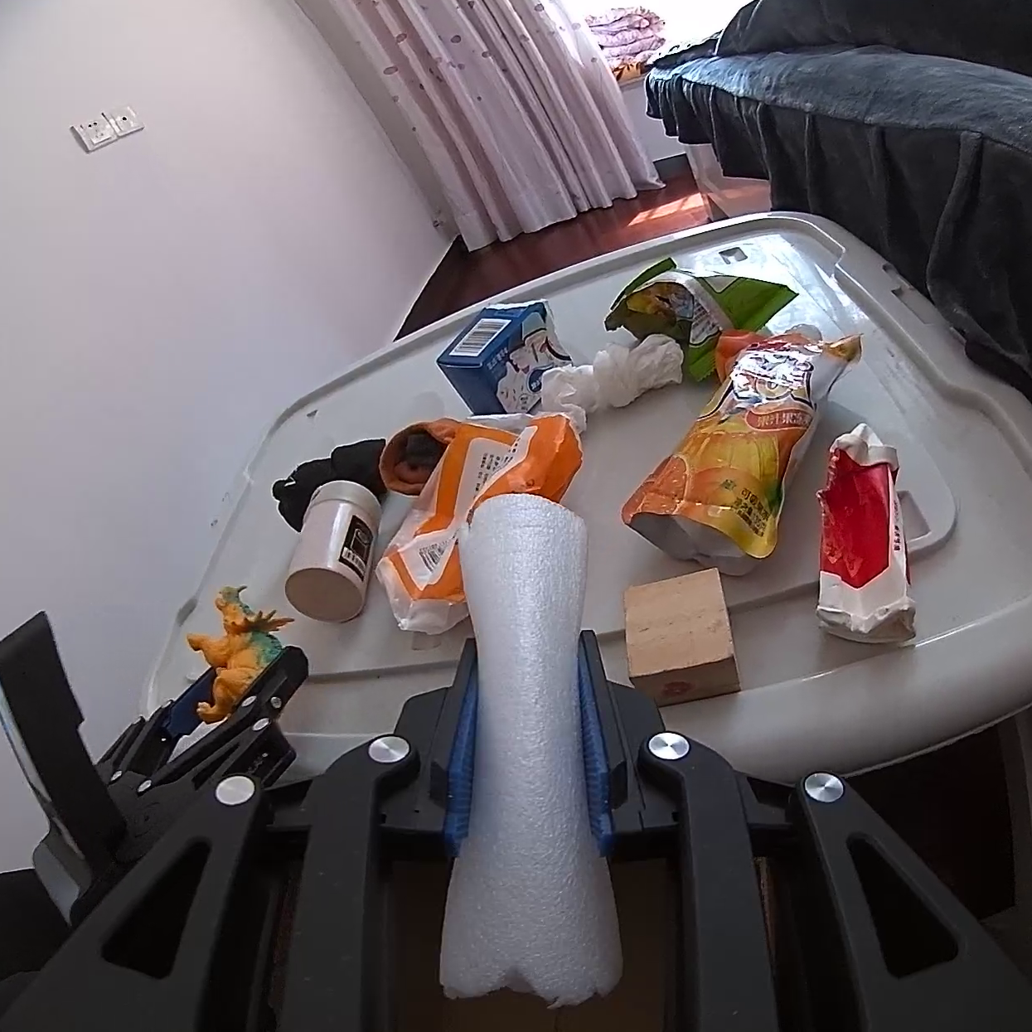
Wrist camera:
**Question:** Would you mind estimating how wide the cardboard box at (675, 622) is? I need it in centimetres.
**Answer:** 3.5 cm

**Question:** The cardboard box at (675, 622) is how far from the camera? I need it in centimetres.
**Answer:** 16.2 cm

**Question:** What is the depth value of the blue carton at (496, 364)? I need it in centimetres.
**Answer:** 31.1 cm

